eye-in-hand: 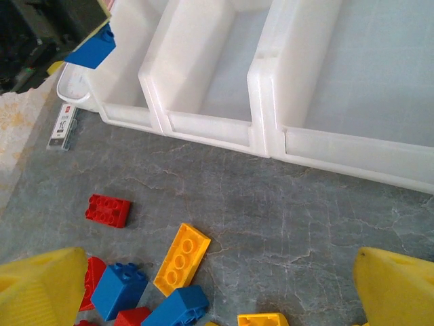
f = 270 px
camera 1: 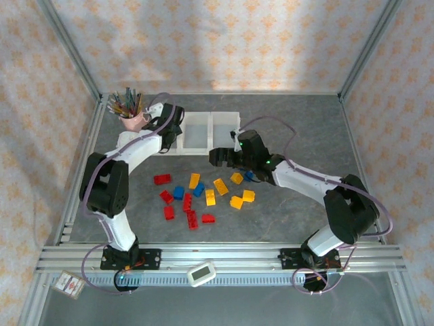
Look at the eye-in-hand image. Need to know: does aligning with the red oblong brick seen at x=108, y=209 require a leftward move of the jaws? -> Yes.
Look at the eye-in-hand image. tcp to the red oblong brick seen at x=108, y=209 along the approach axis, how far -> Roughly 18.1 centimeters.
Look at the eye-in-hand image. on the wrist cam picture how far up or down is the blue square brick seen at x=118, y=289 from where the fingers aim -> 14.2 centimeters down.
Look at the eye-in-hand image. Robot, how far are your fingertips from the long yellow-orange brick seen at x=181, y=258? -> Roughly 16.6 centimeters.
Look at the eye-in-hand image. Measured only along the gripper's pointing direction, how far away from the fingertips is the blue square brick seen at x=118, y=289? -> Roughly 10.0 centimeters.
